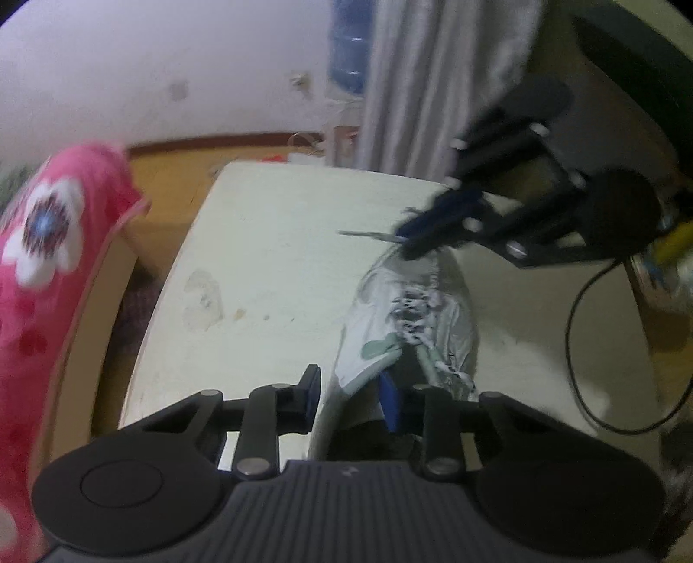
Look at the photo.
In the comparison between the white table located at [269, 260] and pixel [195, 152], the closer to the camera is the white table located at [269, 260].
Comparing how far the grey curtain located at [412, 87] and pixel [335, 346] are from the camera, the farther is the grey curtain located at [412, 87].
The camera is separated from pixel [120, 66] by 83.6 cm.
Straight-line distance, the grey curtain located at [412, 87] to pixel [244, 139]: 85.1 cm.
From the viewpoint of this photo, pixel [205, 492] is 4.5 cm away.
Measured from the camera, pixel [412, 67] is 62.4 cm away.
Weighing pixel [331, 325] against pixel [244, 139] for camera distance, the nearer is pixel [331, 325].
